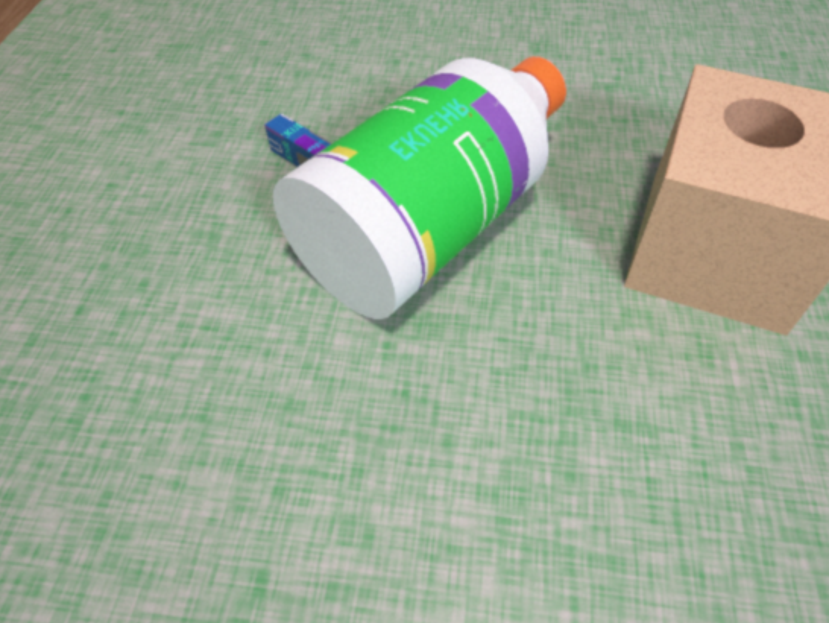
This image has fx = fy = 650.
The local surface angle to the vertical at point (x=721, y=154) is 90 deg.
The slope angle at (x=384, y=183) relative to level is 22 deg.
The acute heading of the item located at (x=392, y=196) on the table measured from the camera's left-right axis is 49 deg.
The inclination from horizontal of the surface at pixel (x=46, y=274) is 0 deg.
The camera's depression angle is 55 deg.
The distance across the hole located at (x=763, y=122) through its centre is 3.2 cm.
